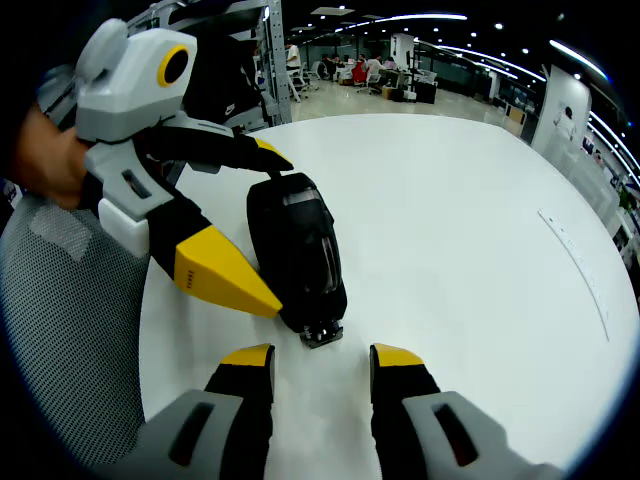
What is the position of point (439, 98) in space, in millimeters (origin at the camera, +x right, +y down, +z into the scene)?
(2743, -3535, 3548)

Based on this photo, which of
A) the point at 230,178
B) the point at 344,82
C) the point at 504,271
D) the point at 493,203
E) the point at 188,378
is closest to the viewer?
the point at 188,378

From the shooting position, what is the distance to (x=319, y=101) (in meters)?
3.274

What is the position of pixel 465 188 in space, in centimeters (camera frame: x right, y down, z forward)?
(19.7, -8.2, 24.0)

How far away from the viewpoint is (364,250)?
185 mm

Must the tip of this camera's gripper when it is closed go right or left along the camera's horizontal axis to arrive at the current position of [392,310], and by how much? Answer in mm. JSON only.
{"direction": "right", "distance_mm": 47}

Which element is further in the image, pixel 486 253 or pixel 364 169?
pixel 364 169

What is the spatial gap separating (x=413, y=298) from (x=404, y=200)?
0.122 meters

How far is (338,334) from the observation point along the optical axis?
130 mm

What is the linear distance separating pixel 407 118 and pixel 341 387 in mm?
568

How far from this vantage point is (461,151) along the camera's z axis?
320 millimetres

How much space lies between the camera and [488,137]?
0.406 m

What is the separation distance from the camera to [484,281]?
0.498 ft

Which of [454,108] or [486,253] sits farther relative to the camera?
[454,108]

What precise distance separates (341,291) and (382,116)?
49.8 cm

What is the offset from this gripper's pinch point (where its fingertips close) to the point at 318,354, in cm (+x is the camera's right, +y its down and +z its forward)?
(-0.8, 1.2, 0.6)

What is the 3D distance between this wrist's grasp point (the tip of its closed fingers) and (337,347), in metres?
0.012

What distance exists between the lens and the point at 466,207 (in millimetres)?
215

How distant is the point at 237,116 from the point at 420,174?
0.869 m

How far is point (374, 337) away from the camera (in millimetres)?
135

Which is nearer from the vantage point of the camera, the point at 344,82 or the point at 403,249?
the point at 403,249

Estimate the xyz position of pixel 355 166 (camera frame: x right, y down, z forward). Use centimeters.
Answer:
(4.3, -11.2, 27.8)

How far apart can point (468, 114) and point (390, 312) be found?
4.813 meters

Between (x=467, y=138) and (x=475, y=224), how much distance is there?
13.49 inches

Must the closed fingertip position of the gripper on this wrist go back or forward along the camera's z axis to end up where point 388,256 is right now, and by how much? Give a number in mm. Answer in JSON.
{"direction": "forward", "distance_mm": 53}

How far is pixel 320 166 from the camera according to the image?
11.16 inches

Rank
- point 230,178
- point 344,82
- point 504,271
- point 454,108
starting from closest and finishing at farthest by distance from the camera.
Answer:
point 504,271 → point 230,178 → point 454,108 → point 344,82
